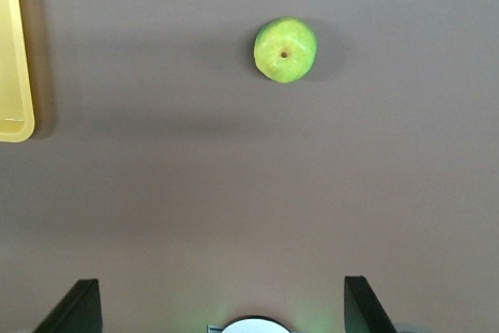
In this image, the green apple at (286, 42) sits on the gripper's right.
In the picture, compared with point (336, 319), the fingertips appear higher.
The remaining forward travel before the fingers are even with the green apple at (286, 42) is 0.338 meters.
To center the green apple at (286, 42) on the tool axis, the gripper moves 0.056 meters right and 0.129 meters up.
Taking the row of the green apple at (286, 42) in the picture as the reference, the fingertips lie below it.
